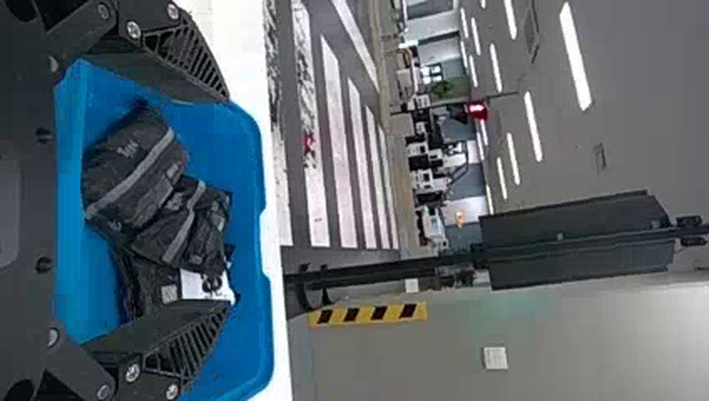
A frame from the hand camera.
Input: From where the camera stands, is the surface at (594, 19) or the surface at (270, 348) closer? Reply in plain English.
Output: Comparing the surface at (594, 19) with the surface at (270, 348), the nearer to the camera is the surface at (270, 348).
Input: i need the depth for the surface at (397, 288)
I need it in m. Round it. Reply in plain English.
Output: Looking through the camera, the surface at (397, 288) is about 5.9 meters away.
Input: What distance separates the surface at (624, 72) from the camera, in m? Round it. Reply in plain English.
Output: From the lens, the surface at (624, 72) is about 3.2 meters away.
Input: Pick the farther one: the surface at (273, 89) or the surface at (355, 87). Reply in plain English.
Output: Of the surface at (273, 89) and the surface at (355, 87), the one farther from the camera is the surface at (355, 87).
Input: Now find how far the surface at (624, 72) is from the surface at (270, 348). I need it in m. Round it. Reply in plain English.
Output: Between the surface at (270, 348) and the surface at (624, 72), the distance is 4.0 meters.
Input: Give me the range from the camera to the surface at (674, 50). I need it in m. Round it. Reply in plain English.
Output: The distance between the camera and the surface at (674, 50) comes out to 2.6 meters.
